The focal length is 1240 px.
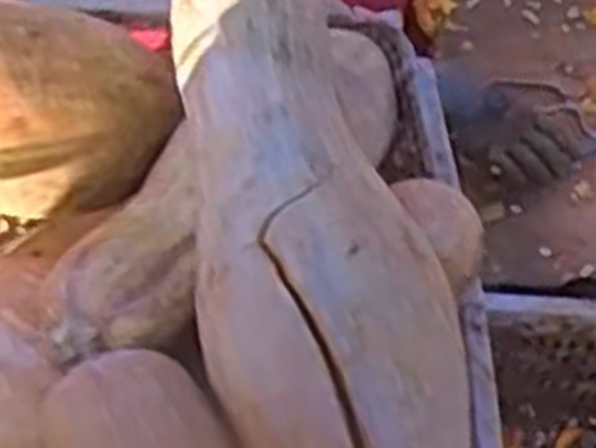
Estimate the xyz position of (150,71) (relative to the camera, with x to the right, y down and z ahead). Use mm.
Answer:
(-97, -100, 826)

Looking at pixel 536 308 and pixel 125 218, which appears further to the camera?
pixel 536 308

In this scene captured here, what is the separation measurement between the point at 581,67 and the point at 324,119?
0.74 m

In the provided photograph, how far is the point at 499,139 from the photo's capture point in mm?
1177

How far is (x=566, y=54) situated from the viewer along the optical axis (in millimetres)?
1350

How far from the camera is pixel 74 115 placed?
754mm

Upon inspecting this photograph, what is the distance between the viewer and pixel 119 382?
648 mm

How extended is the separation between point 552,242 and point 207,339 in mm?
603

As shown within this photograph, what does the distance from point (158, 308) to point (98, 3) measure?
250 mm

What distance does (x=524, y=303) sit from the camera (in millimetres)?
1153

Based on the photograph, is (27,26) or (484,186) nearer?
(27,26)

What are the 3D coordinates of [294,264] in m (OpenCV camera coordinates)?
(-0.002, 0.021, 0.656)

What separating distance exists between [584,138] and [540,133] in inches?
2.92

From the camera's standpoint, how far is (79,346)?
0.70 metres

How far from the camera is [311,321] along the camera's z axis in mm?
644

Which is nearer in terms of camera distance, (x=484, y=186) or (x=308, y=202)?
(x=308, y=202)

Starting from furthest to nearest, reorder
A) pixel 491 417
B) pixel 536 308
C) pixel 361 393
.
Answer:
pixel 536 308
pixel 491 417
pixel 361 393

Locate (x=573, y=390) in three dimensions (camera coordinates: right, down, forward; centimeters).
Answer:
(29.1, 17.6, 129.9)

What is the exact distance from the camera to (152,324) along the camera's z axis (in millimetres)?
712

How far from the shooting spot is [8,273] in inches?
31.08

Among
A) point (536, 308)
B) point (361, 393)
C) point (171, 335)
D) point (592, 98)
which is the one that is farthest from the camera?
point (592, 98)

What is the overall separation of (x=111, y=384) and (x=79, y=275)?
8.3cm

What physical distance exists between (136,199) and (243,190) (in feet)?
0.41
